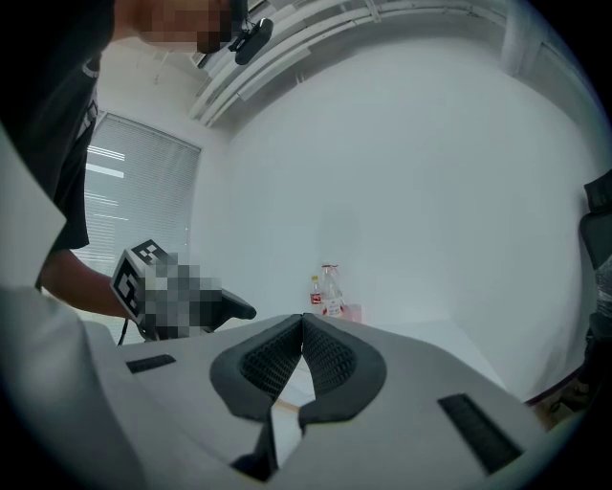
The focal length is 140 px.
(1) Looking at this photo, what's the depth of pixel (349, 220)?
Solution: about 64.5 centimeters
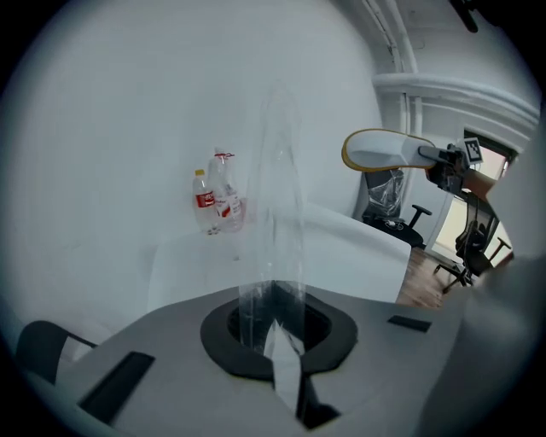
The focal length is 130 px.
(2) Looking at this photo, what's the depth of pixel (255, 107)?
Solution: about 42.7 centimeters
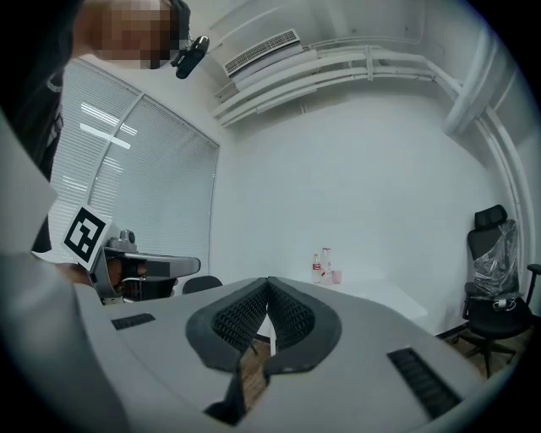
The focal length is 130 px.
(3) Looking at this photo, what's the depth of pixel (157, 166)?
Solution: about 94.9 centimeters
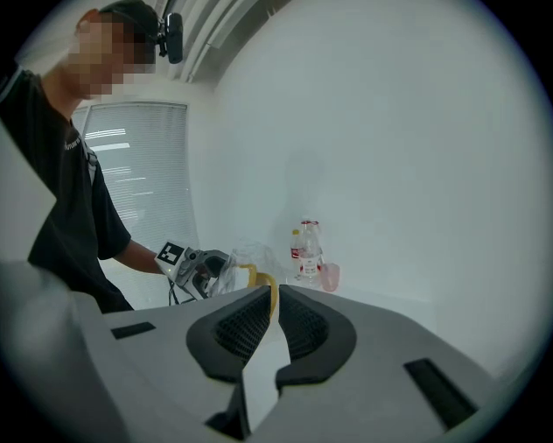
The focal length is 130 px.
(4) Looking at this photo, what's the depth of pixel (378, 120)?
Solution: about 30.1 centimeters
